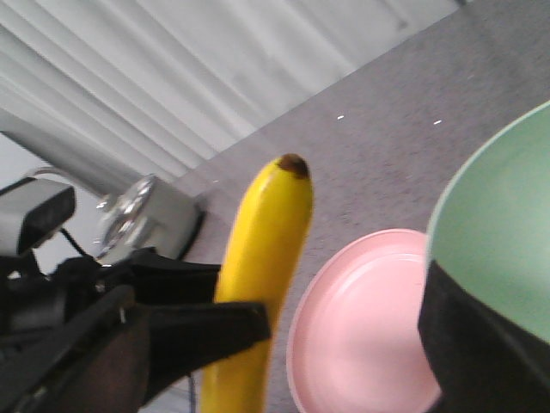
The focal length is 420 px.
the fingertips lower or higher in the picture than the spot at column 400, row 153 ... lower
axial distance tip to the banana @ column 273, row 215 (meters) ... 0.07
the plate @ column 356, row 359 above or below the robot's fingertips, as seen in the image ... below
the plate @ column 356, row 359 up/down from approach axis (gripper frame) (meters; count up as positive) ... -0.21
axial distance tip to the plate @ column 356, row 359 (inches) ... 9
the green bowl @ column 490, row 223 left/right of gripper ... right
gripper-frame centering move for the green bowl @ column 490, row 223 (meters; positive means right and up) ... [0.15, -0.05]
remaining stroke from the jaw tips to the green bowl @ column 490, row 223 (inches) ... 7
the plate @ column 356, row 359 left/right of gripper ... right
